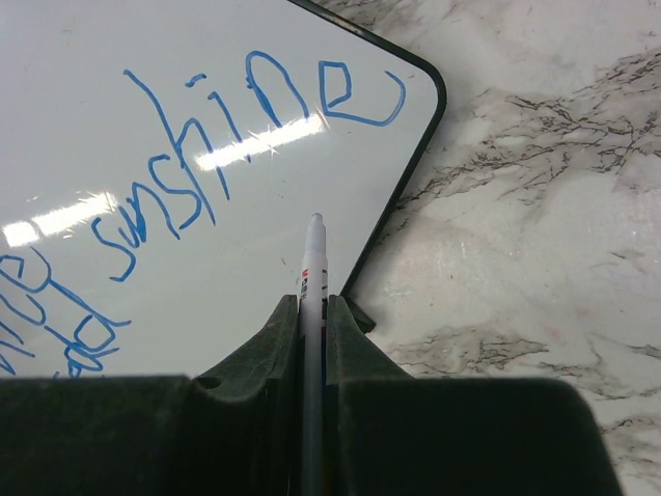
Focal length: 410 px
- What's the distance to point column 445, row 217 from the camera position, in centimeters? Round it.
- Point column 445, row 217 sits about 28 centimeters away.
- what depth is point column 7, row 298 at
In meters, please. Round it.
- Around 0.33 meters.
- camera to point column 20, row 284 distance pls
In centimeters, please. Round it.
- It's roughly 33 centimeters from the lens.
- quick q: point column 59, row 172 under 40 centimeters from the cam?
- yes
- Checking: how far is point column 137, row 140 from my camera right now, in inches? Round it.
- I'd estimate 11 inches.
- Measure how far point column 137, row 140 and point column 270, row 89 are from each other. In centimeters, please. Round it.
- My estimate is 10 centimeters.
